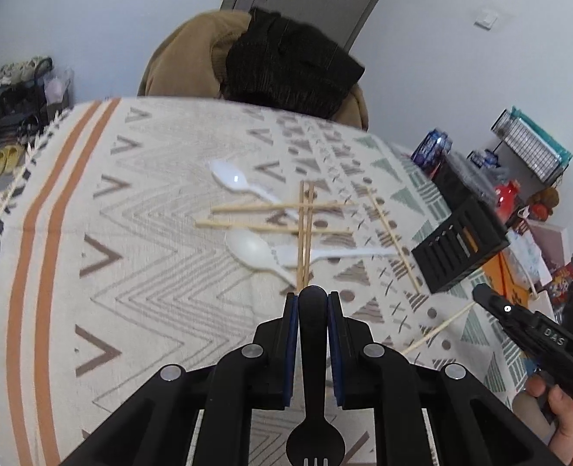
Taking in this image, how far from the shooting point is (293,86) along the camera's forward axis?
0.515 m

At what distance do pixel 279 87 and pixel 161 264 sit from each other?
1.459 ft

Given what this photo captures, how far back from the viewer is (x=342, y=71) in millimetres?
517

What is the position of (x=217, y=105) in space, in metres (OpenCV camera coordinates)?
(-0.124, -0.221, 0.417)

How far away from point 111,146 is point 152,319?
9.23 inches

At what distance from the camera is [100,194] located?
0.229 metres

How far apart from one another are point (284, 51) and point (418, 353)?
1.975ft

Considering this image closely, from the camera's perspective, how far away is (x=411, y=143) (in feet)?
3.645

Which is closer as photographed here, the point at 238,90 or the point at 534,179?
the point at 238,90

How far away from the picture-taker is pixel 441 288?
0.307 m

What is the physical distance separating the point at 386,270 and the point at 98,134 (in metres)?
0.426

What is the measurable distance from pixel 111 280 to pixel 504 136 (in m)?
0.970

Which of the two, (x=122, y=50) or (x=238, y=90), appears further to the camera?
(x=122, y=50)

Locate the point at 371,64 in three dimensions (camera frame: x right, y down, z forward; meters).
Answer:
(0.482, -1.009, 1.306)

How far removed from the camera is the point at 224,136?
36.3 centimetres

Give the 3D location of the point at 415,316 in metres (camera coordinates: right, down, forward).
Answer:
(0.152, 0.101, 0.280)

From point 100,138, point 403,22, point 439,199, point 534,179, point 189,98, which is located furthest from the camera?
point 403,22

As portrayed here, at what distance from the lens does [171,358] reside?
175 millimetres

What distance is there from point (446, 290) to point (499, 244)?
0.388 ft

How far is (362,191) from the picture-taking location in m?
0.400

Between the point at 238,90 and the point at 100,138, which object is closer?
the point at 100,138

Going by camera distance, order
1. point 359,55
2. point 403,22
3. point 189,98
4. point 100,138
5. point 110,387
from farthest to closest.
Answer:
1. point 359,55
2. point 403,22
3. point 189,98
4. point 100,138
5. point 110,387

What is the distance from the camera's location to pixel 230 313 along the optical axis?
0.215m
